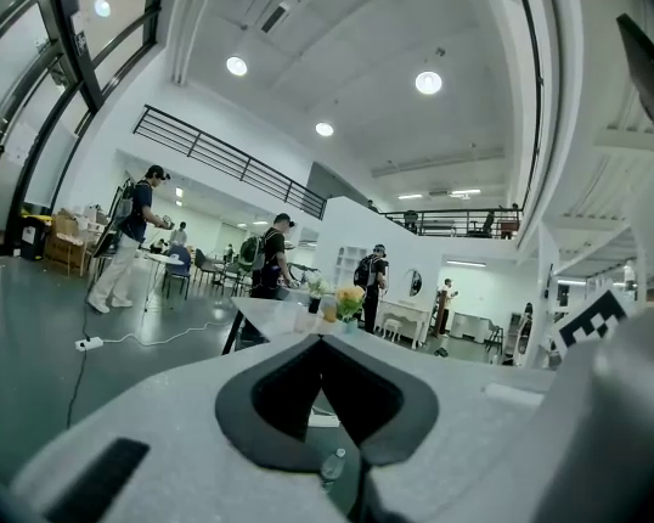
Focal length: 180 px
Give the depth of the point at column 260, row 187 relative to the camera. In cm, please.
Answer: 479.8 cm
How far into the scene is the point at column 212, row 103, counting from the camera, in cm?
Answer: 343.1 cm
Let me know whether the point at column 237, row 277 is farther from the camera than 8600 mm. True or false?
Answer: false
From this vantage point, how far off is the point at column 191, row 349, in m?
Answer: 1.453 m
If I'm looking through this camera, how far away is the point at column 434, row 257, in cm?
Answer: 377.9 cm
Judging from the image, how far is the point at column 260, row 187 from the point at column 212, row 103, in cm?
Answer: 283.7 cm
